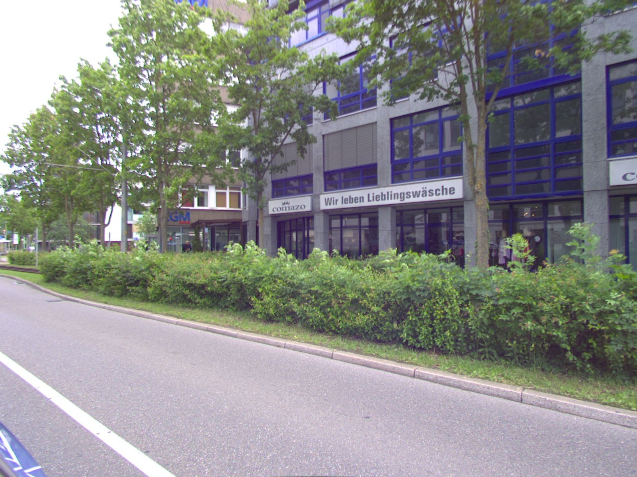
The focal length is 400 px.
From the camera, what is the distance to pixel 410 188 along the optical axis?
16.1 m

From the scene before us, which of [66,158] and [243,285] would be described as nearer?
[243,285]

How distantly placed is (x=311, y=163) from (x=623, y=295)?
16687 millimetres

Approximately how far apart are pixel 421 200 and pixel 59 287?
1452 cm

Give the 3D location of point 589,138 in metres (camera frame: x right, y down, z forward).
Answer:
(8.39, -3.01, 12.35)

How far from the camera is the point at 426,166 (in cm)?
1602

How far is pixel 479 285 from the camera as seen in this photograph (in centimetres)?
532

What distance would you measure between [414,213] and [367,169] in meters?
3.51

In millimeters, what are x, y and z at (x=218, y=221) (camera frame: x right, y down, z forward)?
(-8068, -1356, 32018)

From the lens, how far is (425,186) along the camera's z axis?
617 inches

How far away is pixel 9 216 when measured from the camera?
66752mm

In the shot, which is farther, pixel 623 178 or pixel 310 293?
pixel 623 178

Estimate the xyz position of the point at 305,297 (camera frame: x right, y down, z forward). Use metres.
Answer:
(-0.24, 1.07, 7.36)

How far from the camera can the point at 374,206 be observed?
17.4m

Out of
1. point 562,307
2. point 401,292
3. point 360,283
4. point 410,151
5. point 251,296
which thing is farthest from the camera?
point 410,151

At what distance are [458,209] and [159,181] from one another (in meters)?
18.6

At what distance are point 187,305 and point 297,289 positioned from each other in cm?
314

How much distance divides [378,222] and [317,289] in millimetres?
15552

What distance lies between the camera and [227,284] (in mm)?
8395

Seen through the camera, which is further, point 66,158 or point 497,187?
point 66,158

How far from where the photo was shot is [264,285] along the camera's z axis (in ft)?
24.6

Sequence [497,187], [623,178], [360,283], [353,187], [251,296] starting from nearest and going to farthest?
1. [360,283]
2. [251,296]
3. [623,178]
4. [497,187]
5. [353,187]

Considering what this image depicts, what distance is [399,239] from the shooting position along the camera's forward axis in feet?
65.8
